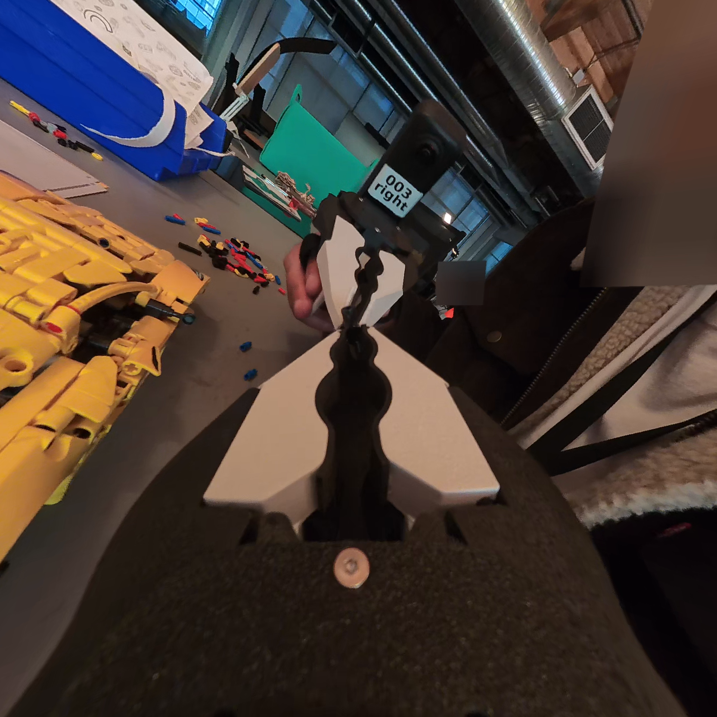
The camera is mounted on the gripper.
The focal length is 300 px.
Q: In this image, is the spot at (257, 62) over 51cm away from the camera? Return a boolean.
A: True
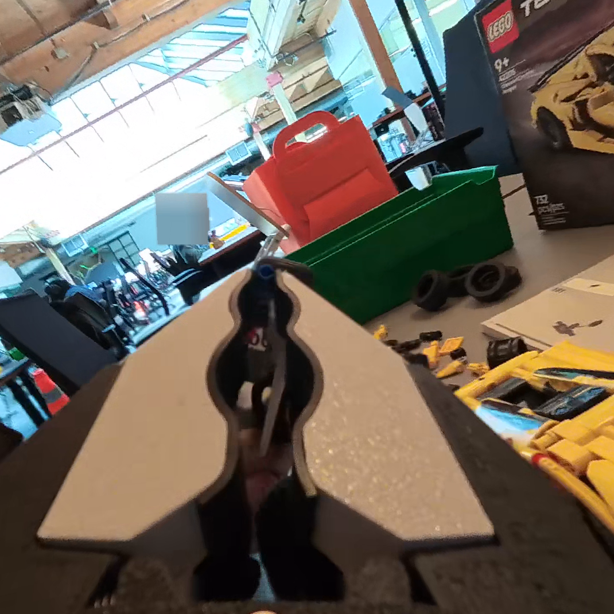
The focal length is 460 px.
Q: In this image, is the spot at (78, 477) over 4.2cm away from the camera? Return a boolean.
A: True
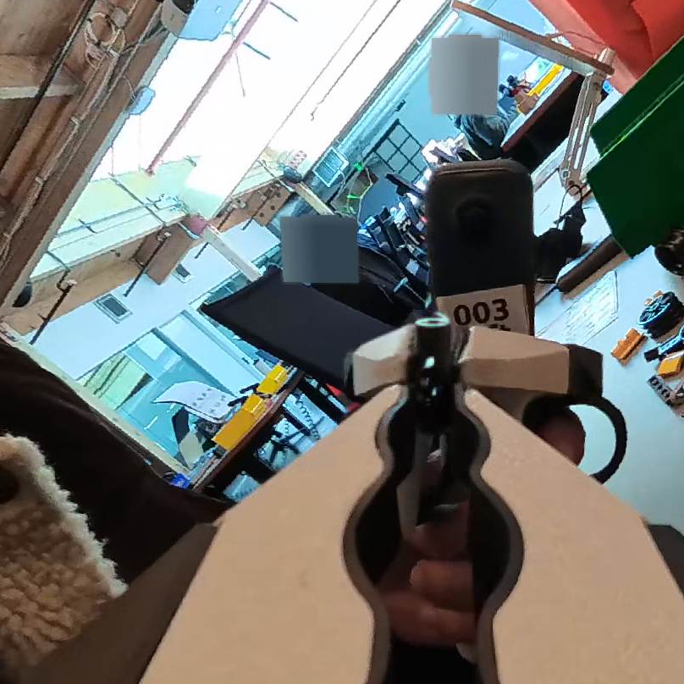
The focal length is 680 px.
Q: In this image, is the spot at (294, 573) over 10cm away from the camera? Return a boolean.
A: False
